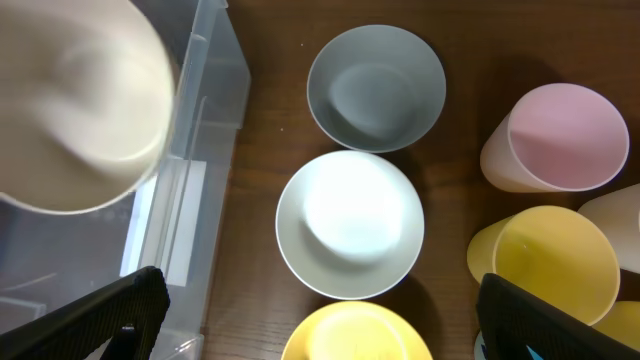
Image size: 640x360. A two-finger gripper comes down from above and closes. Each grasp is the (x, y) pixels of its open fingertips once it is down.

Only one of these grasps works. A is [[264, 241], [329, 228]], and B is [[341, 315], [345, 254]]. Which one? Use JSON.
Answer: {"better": "A", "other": "blocked"}

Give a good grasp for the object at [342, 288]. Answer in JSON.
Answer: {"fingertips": [[370, 217], [424, 198]]}

